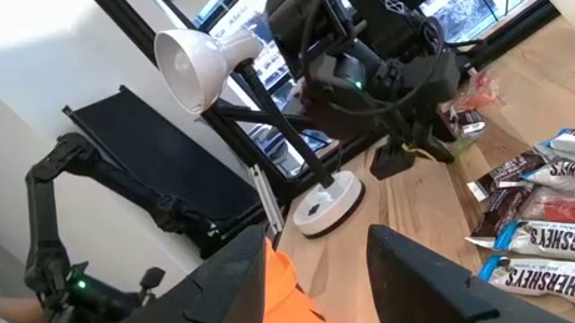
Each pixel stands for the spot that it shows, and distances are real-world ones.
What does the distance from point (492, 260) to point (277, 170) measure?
1.916 ft

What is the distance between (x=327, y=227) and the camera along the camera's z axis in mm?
644

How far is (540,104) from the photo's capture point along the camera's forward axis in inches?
18.55

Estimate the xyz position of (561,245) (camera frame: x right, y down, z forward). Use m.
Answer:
(0.195, 0.060, 0.289)

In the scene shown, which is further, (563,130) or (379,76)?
(379,76)

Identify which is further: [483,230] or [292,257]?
[292,257]

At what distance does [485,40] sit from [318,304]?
55.8cm

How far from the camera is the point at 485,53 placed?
706mm

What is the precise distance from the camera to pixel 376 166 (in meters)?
0.461

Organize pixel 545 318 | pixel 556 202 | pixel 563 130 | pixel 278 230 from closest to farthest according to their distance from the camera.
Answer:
1. pixel 545 318
2. pixel 556 202
3. pixel 563 130
4. pixel 278 230

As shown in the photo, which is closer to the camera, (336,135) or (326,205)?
(336,135)

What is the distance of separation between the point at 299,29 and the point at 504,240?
0.909 feet

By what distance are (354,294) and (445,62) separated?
27.0 cm

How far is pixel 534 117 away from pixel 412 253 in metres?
0.452

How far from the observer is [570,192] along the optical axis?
0.329m

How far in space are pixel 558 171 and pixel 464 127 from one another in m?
0.216

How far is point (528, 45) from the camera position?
2.061ft

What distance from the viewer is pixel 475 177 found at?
0.448 meters

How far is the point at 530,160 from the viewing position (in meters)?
0.392

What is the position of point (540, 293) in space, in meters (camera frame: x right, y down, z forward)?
(0.172, 0.090, 0.274)

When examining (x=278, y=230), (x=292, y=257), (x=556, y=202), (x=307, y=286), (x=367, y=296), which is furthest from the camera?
(x=278, y=230)

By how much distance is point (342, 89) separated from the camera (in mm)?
391

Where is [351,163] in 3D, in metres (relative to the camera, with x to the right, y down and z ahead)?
(0.125, 0.005, 0.807)
